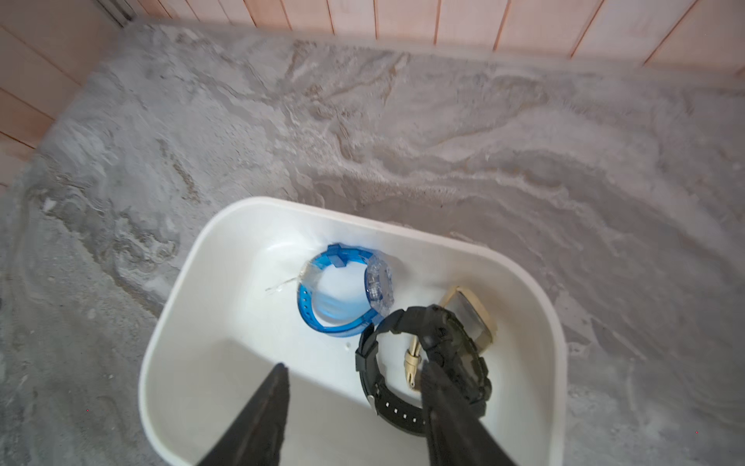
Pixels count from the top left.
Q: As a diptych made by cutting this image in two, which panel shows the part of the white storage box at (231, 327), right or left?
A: left
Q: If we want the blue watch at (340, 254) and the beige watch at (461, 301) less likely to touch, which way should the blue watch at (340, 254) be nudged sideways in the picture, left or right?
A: left
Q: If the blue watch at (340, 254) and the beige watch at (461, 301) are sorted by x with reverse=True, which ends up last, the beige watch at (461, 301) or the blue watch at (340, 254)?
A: the blue watch
